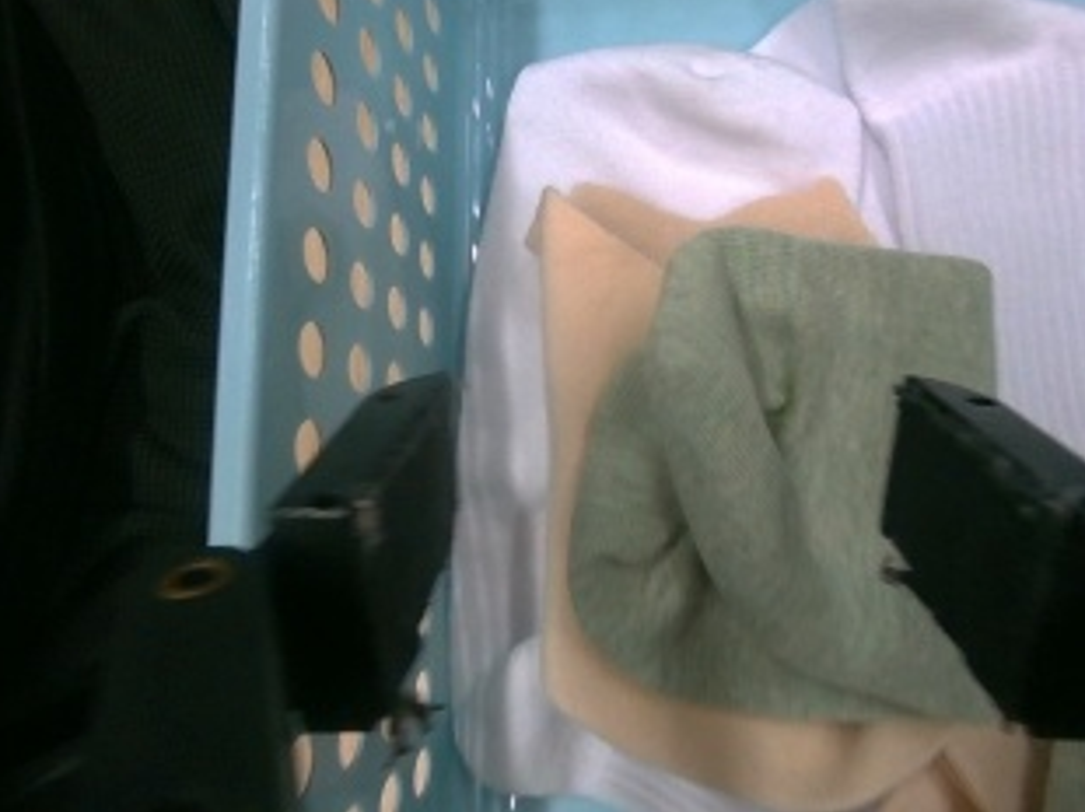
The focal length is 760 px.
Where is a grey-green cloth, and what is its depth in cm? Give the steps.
Location: (736, 600)
Edge pixels: (784, 236), (784, 715)
Span in pixels = 715 - 236 = 479 px
Real span ≈ 8.5 cm
Depth = focal length * real span / span in pixels = 760 * 8.5 / 479 = 13.5 cm
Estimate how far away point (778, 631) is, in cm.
12.5
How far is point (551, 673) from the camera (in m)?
0.143
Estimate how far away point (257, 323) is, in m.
0.103
